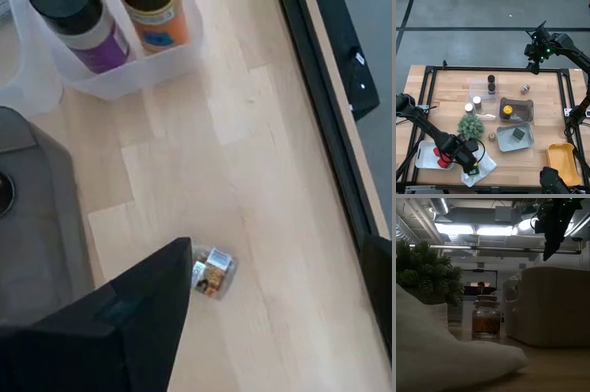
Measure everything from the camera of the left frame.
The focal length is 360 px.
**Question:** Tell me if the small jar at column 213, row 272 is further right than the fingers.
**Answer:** no

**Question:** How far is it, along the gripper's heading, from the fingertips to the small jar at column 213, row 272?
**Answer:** Around 16.5 cm forward.

